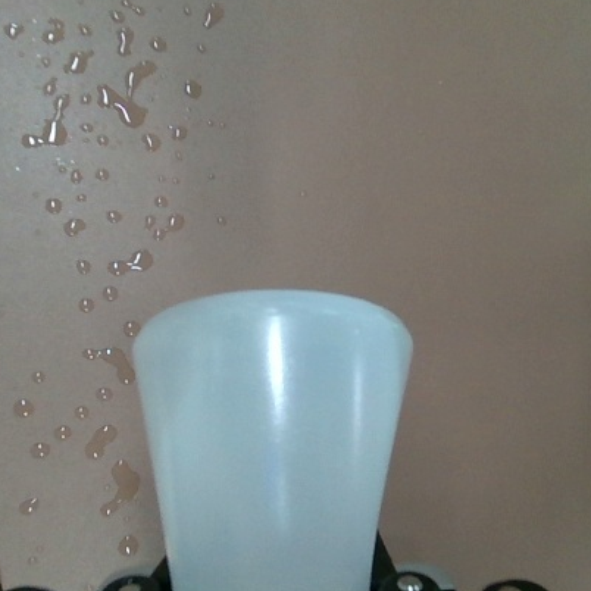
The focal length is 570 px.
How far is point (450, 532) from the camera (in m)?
0.461
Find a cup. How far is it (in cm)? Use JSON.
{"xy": [271, 390], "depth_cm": 11.5}
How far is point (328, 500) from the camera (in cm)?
11.7
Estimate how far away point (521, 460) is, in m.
0.478
